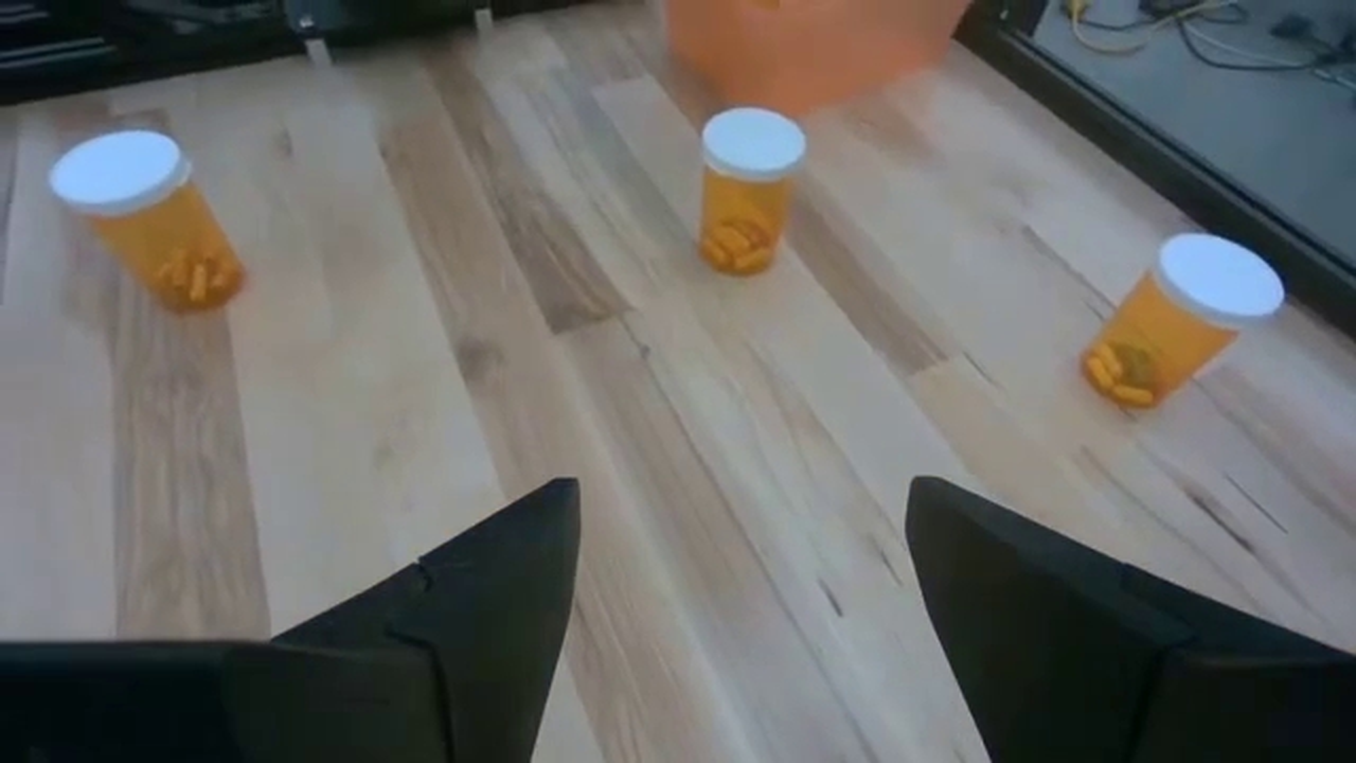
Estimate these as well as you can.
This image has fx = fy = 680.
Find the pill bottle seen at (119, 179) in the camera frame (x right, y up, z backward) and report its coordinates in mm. (-219, 80, -263)
